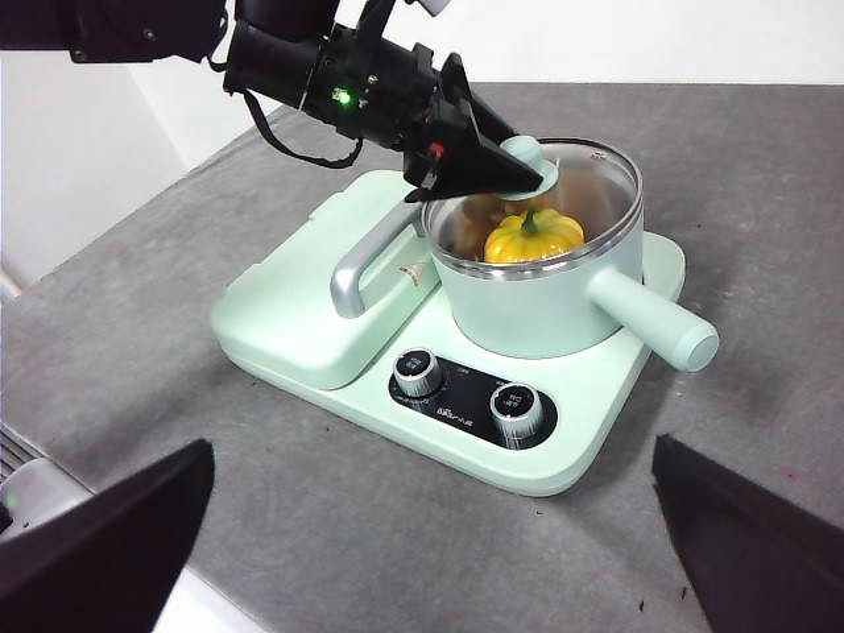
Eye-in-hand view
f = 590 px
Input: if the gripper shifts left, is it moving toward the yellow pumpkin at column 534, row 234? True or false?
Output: False
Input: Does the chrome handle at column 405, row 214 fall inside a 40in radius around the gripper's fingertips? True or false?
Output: True
